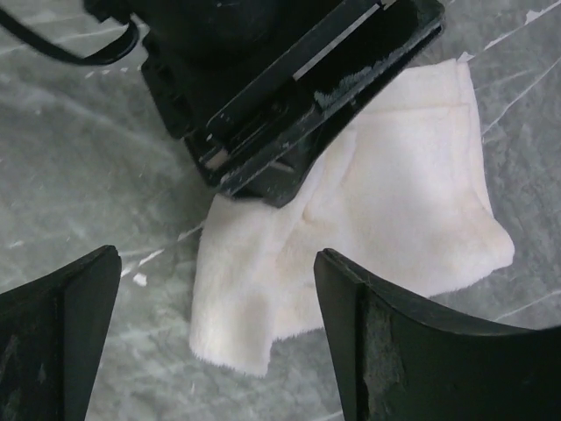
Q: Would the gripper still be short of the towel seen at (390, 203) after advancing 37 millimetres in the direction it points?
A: Yes.
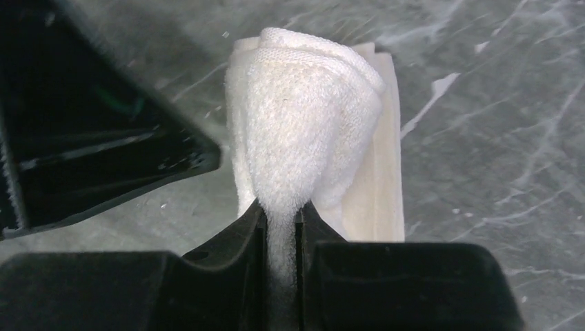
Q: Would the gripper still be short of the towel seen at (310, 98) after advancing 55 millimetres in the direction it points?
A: No.
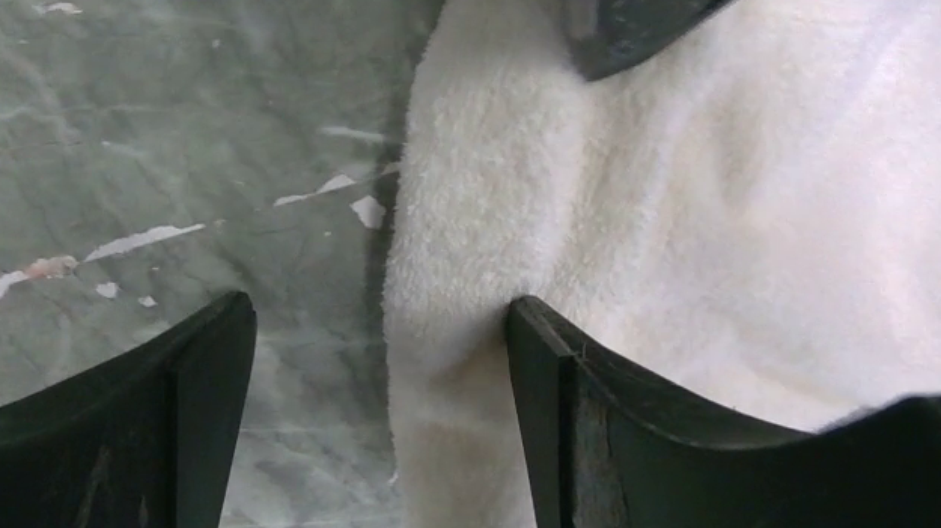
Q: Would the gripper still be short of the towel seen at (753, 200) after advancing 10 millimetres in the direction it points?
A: Yes.
